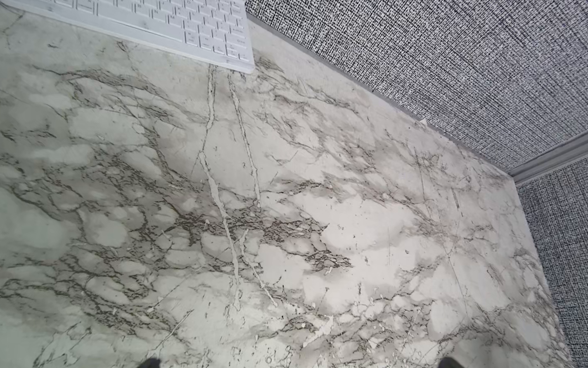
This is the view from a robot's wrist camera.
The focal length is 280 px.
Which one is more in the foreground, the spot at (277, 290) or the spot at (576, 259)? Answer in JSON.
Answer:
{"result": "spot at (277, 290)"}
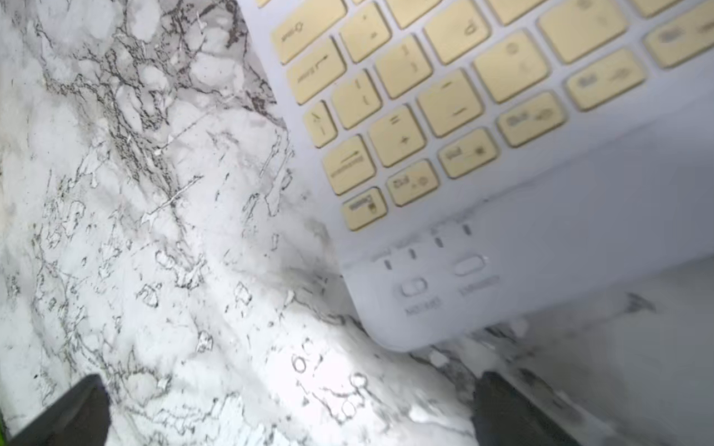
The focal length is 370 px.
Which one is more in the foreground, the spot at (673, 43) or the spot at (253, 147)? Answer in JSON.
Answer:
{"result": "spot at (673, 43)"}
